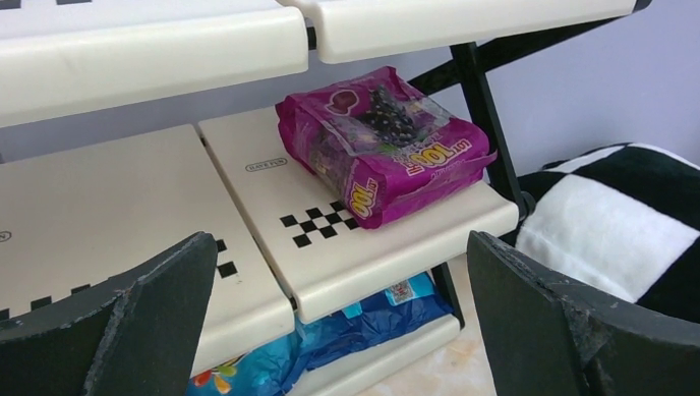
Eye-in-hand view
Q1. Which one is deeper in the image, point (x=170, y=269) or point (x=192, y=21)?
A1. Point (x=192, y=21) is more distant.

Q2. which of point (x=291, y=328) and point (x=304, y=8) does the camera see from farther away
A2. Looks like point (x=291, y=328).

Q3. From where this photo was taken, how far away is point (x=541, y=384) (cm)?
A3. Roughly 9.7 cm.

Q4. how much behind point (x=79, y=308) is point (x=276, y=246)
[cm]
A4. 26.6 cm more distance.

